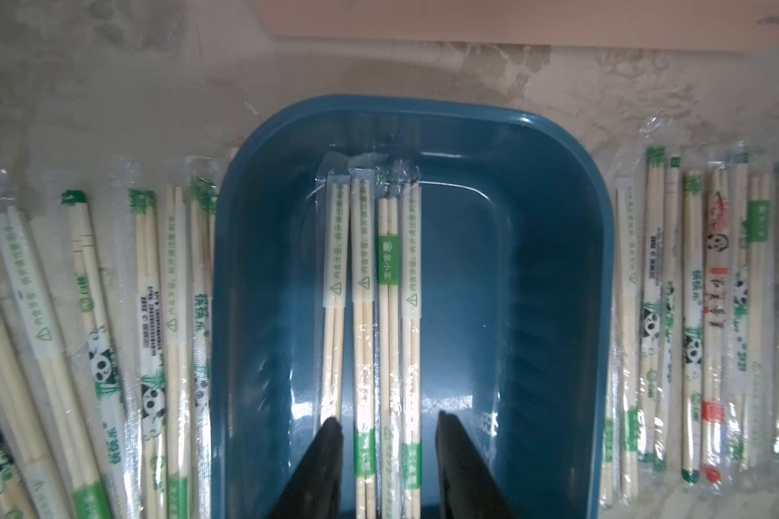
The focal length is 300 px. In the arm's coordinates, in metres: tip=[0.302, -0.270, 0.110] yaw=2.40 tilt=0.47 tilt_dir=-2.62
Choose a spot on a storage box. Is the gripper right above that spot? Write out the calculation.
Storage box: at (559, 280)
Where the gripper would land: (374, 355)
Error right in the image ~ 0.092 m
Error up in the image ~ 0.040 m
Image right, in the arm's axes = (cos(yaw), sin(yaw)) = (cos(2.40), sin(2.40)) = (-0.737, 0.675)
Image up, in the arm's axes = (-sin(yaw), cos(yaw)) = (-0.675, -0.737)
Move = error right * image right + error up * image up = 0.092 * (-0.737, 0.675) + 0.040 * (-0.675, -0.737) = (-0.095, 0.033) m
Target = tip + move = (0.302, -0.270) + (-0.095, 0.033) = (0.207, -0.237) m
Length of the move = sqrt((-0.095)**2 + 0.033**2) = 0.101 m
Lined up (within 0.02 m)? 0.101 >= 0.02, so no
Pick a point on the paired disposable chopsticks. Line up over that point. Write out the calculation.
Paired disposable chopsticks: at (387, 261)
Where the gripper would land: (374, 355)
Error right in the image ~ 0.008 m
Error up in the image ~ 0.049 m
Image right, in the arm's axes = (cos(yaw), sin(yaw)) = (cos(2.40), sin(2.40)) = (-0.737, 0.675)
Image up, in the arm's axes = (-sin(yaw), cos(yaw)) = (-0.675, -0.737)
Move = error right * image right + error up * image up = 0.008 * (-0.737, 0.675) + 0.049 * (-0.675, -0.737) = (-0.039, -0.031) m
Target = tip + move = (0.302, -0.270) + (-0.039, -0.031) = (0.263, -0.301) m
Length of the move = sqrt((-0.039)**2 + (-0.031)**2) = 0.050 m
Lined up before the move (within 0.02 m)? 0.050 >= 0.02, so no
